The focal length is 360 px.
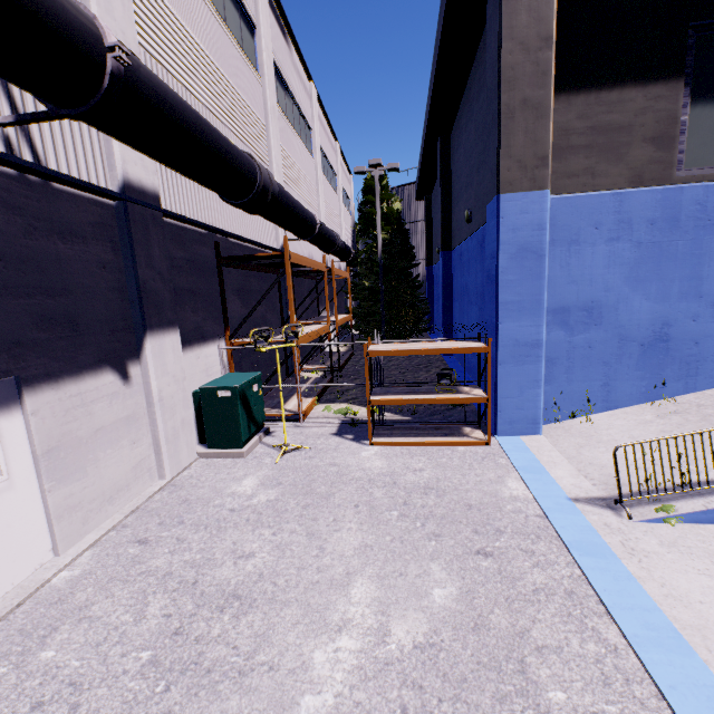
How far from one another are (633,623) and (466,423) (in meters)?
5.50

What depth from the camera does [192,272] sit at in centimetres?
807

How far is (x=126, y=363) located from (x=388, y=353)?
4.77m

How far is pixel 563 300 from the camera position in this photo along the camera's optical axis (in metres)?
7.70

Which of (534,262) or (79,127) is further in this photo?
(534,262)

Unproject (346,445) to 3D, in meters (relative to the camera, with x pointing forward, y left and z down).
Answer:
(7.94, 0.24, 1.97)

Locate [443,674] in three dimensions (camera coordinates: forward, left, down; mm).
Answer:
(3105, -752, 2761)

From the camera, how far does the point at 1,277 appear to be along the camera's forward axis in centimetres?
421

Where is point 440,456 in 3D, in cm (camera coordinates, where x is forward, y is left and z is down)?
(716, -167, 200)

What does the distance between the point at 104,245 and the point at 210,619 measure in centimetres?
552

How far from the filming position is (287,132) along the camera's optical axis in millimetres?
15539

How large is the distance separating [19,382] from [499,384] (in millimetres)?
7937

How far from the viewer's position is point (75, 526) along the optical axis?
502 cm

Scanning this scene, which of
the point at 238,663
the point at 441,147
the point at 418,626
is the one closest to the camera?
the point at 238,663

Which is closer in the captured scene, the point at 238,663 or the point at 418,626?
the point at 238,663

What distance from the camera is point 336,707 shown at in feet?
9.51

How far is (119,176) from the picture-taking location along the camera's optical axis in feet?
19.1

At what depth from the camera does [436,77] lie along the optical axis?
11.6m

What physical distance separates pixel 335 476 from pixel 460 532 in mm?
2500

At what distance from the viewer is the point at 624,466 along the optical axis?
5984 millimetres

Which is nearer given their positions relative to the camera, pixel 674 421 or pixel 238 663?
pixel 238 663

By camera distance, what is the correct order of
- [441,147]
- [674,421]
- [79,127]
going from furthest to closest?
[441,147]
[674,421]
[79,127]

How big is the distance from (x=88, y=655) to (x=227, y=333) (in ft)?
22.7
